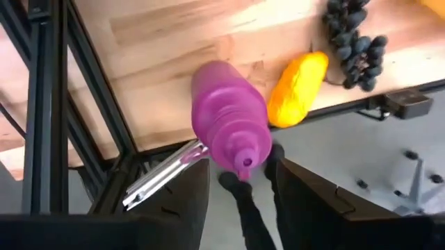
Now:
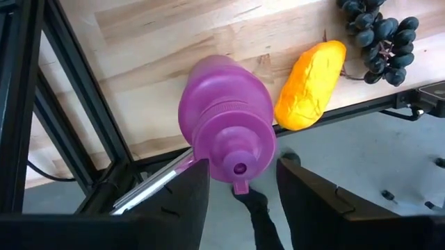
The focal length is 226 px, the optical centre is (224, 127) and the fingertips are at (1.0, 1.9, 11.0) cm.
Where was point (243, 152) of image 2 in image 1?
[249, 149]
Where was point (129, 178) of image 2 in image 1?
[136, 167]
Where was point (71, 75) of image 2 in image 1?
[88, 77]
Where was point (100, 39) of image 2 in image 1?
[113, 43]
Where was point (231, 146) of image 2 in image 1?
[240, 145]
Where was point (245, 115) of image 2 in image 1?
[250, 121]
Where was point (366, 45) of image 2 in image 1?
[344, 59]
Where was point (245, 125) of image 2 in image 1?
[251, 128]
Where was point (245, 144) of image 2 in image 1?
[249, 143]
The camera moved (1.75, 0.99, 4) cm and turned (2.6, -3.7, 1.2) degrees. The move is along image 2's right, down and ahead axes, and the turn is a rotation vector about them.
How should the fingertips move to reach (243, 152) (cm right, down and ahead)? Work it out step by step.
Same point in image 1: (249, 149)
Lens distortion: small
With the camera's turn undone = (249, 149) rotated by (-2.6, 3.7, -1.2) degrees = (265, 159)
Shift in x = 265 − 243 = 22 px
Pixels from centre = 265 − 224 = 41 px
Depth = (focal length × move right − pixels from centre × move ahead) ÷ shift = (226 × 1.75 − 41 × 4) ÷ 22 = (395.5 − 164) ÷ 22 = 231.5 ÷ 22 = 10.5 cm
Right of the camera = (x − centre x) × depth ÷ focal length = (243 − 224) × 10.5 ÷ 226 = 0.9 cm
Down from the camera = (y − centre y) × depth ÷ focal length = (152 − 127) × 10.5 ÷ 226 = 1.2 cm
From the fingertips = (right, down, depth) − fingertips = (0.9, 1.2, 10.5) − (1.0, 1.9, 11.0) = (-0.1, -0.7, -0.5) cm
Would the fingertips close on that exact spot? yes
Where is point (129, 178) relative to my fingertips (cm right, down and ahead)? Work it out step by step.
Same point in image 1: (136, 167)
Lens distortion: small
With the camera's turn undone = (136, 167) rotated by (-2.6, 3.7, -1.2) degrees = (153, 178)
Shift in x = 153 − 129 = 24 px
Pixels from centre = 153 − 224 = -71 px
Depth = (focal length × move right − pixels from centre × move ahead) ÷ shift = (226 × 1.75 − (-71) × 4) ÷ 24 = (395.5 − (-284)) ÷ 24 = 679.5 ÷ 24 = 28.3 cm
Right of the camera ≈ -12.0 cm
Down from the camera ≈ 6.5 cm
From the fingertips = (right, down, depth) − fingertips = (-12.0, 6.5, 28.3) − (1.0, 1.9, 11.0) = (-13.0, 4.6, 17.3) cm
Would the fingertips close on that exact spot? no
